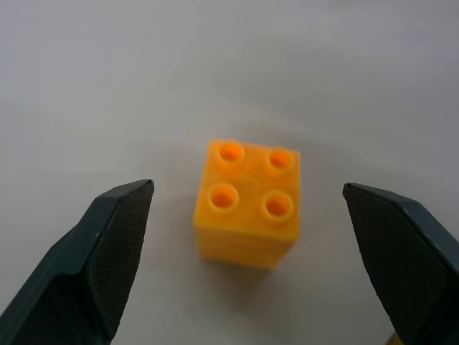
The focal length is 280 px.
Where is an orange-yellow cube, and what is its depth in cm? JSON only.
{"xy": [248, 203], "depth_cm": 9.0}
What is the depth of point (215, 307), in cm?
10.1
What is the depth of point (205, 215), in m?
0.088
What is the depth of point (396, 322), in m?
0.069
